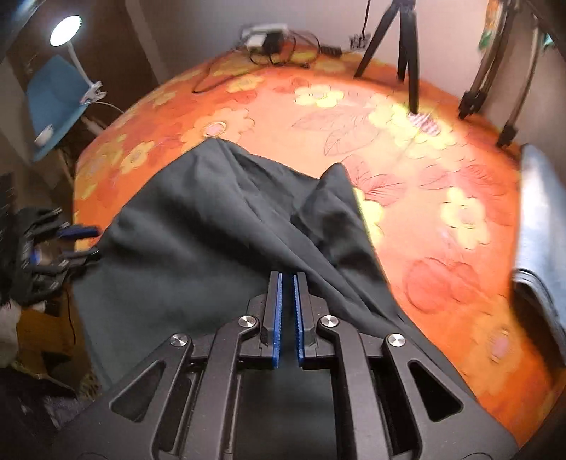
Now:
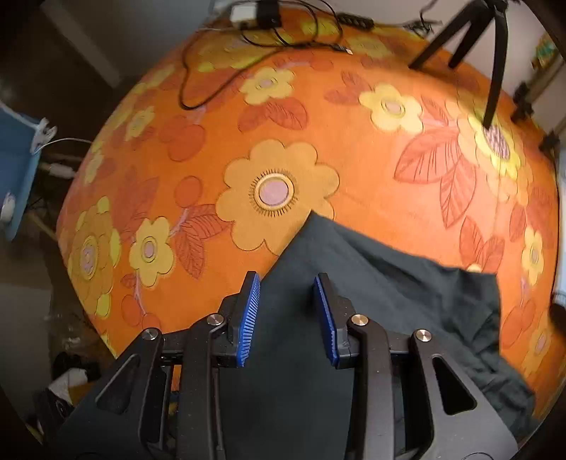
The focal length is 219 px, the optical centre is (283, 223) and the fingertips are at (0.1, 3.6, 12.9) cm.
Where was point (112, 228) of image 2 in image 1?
[121, 148]
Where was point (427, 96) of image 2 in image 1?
[354, 91]
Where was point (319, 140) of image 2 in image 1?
[254, 108]
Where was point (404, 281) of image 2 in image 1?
[258, 174]
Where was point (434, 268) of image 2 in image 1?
[289, 172]
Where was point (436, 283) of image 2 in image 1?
[289, 185]
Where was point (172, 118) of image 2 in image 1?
[183, 97]
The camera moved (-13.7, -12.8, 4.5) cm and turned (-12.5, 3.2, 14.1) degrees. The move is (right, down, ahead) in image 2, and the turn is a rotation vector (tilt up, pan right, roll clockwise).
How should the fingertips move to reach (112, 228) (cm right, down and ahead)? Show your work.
Match in image 1: (121, 148)
Lens distortion: too large to triangulate
Depth: about 21.7 cm
Right of the camera: about -22.0 cm
Down from the camera: about 0.6 cm
Offset = (right, down, depth) - fingertips = (-22.0, 0.6, 21.7) - (0.1, 3.6, 12.9) = (-22.1, -3.0, 8.8) cm
Between the fingers? no
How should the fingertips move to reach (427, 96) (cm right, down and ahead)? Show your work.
Match in image 1: (354, 91)
Lens distortion: too large to triangulate
Depth: about 18.7 cm
Right of the camera: about 17.3 cm
Down from the camera: about -15.3 cm
Offset = (right, down, depth) - fingertips = (17.3, -15.3, 18.7) - (0.1, 3.6, 12.9) = (17.2, -18.9, 5.8) cm
Between the fingers? no
